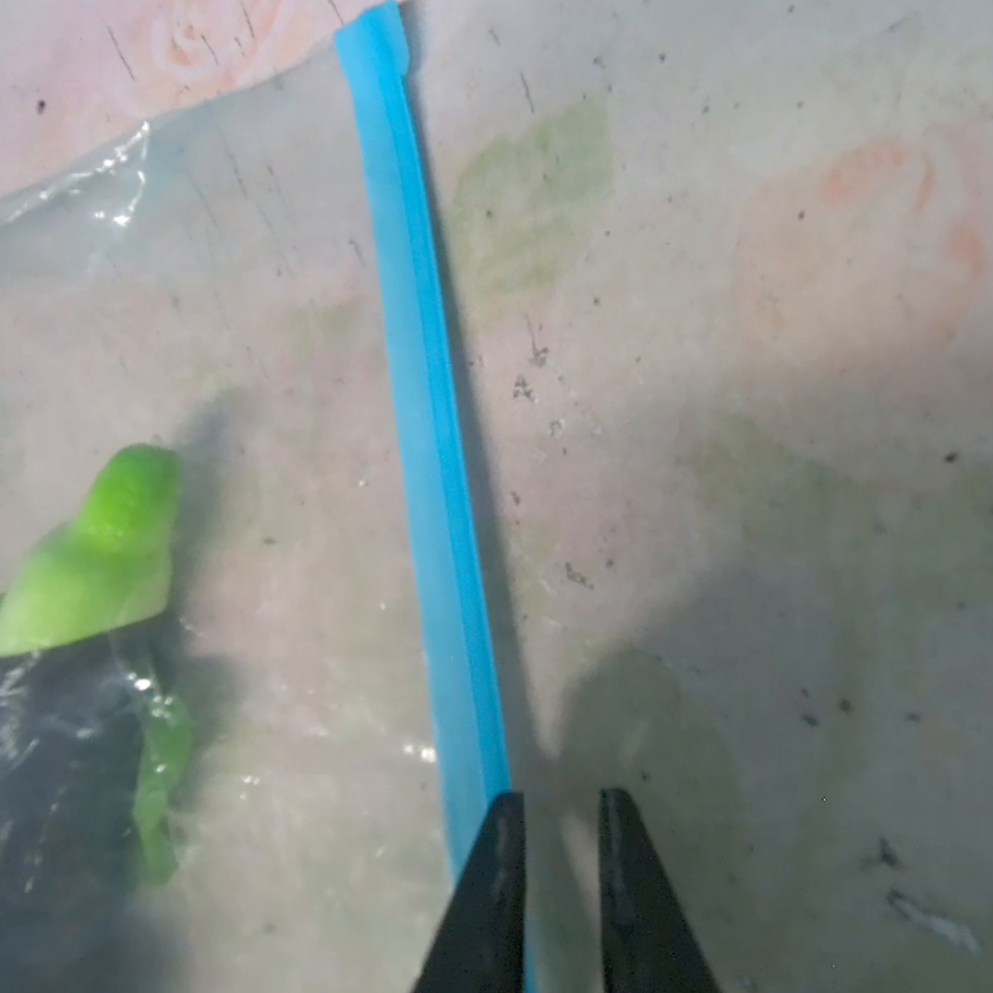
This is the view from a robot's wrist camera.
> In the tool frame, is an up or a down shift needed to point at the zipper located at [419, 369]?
For pointing at the zipper located at [419, 369], the required vertical shift in the gripper frame is up.
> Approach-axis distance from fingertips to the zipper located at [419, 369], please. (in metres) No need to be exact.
0.05 m forward.
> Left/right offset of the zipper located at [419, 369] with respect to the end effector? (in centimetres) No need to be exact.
For the zipper located at [419, 369]: 2 cm to the left.
